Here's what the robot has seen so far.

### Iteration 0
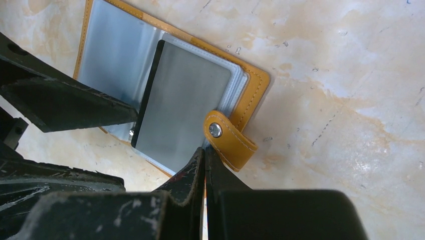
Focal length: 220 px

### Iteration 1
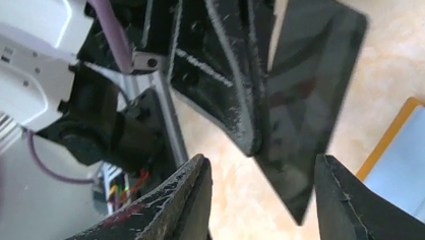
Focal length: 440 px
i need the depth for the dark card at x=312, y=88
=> ~161 mm
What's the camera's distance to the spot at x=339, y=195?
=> ~101 mm
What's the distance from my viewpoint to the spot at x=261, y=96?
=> ~202 mm
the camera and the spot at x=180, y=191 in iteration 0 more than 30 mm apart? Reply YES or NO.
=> YES
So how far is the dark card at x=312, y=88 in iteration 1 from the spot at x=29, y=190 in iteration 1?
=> ~674 mm
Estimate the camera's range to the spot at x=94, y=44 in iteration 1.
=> ~353 mm
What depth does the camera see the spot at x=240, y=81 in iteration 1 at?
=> ~206 mm
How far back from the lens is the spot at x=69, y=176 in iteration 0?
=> ~108 mm
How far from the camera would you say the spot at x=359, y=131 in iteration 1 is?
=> ~393 mm
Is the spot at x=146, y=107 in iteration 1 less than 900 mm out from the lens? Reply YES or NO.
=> YES
